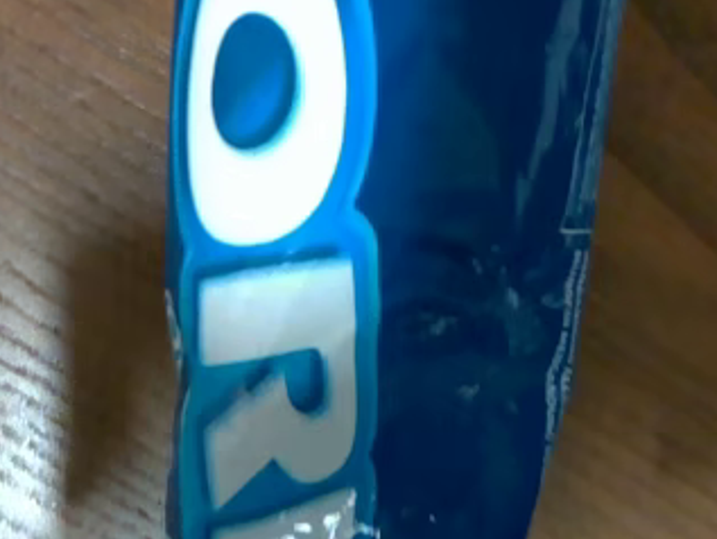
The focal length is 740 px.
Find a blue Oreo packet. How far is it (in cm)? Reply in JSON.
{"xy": [390, 84], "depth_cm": 6.2}
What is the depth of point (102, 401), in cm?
11.0
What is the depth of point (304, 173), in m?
0.064
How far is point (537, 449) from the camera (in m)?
0.077
